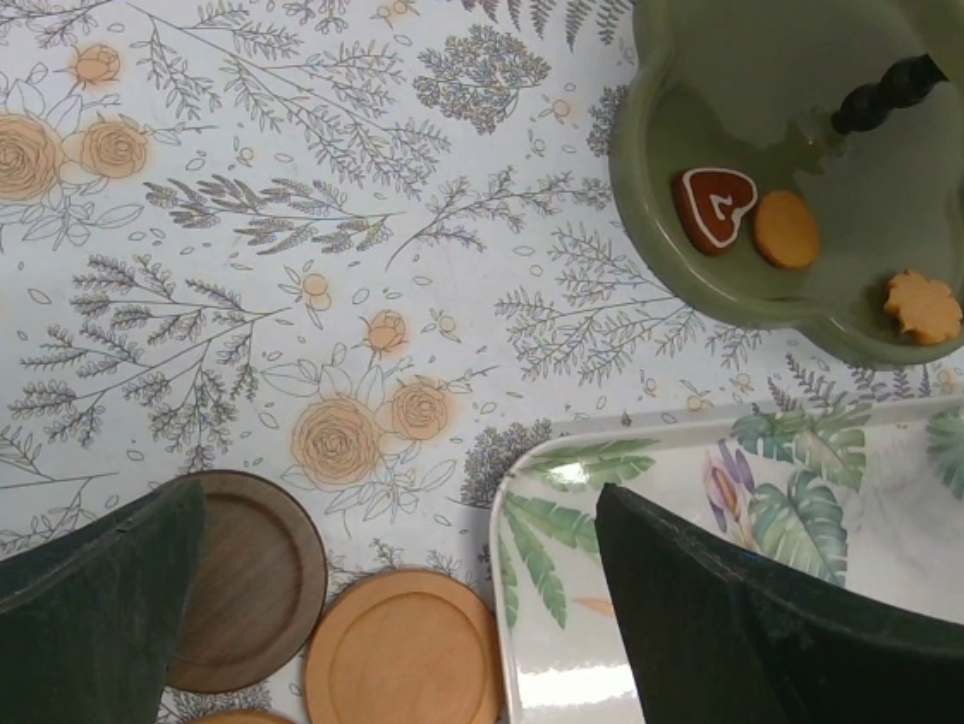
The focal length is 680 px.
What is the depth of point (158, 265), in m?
0.290
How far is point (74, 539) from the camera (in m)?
0.106
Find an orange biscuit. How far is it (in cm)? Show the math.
Position in the image: (923, 305)
Edge pixels: (898, 276), (950, 338)
Size in the image = √((950 − 898)² + (338 − 276)²) = 81 px
Real size ≈ 4.3 cm
Distance from the camera = focal length × real size ÷ size in the image = 680 × 4.3 ÷ 81 = 36.1 cm
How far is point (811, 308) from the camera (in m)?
0.355
